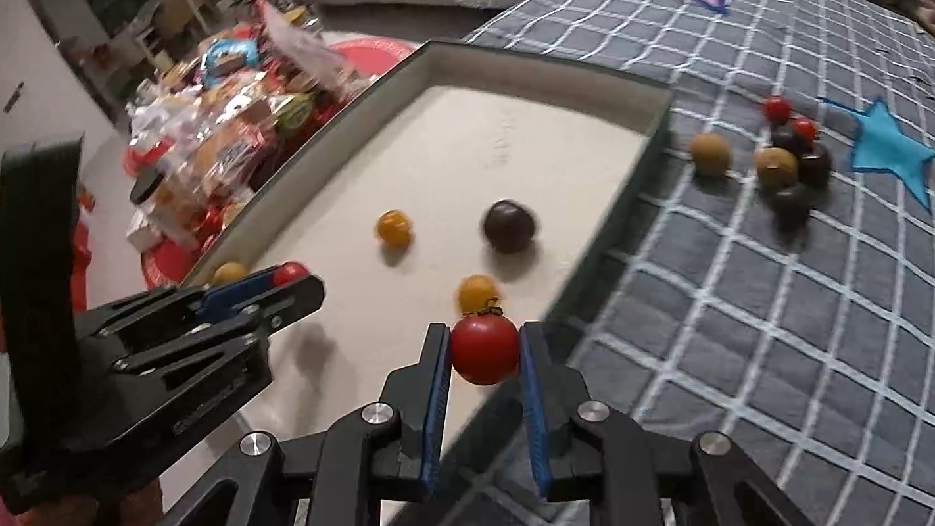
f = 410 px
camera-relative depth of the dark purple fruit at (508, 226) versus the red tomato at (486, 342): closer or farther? Farther
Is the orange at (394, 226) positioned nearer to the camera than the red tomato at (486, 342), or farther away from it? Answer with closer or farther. Farther
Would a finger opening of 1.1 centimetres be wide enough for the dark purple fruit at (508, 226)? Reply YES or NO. NO
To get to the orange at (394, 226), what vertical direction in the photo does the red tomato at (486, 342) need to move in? Up
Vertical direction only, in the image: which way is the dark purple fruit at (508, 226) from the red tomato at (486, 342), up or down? Up
